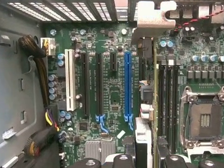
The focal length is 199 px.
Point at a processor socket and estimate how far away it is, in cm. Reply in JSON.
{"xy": [204, 120], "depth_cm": 29.8}
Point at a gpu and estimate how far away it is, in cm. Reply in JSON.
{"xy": [144, 141], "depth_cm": 12.9}
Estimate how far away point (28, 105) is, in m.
0.25
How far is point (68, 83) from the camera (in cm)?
27.4
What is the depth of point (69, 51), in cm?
26.9
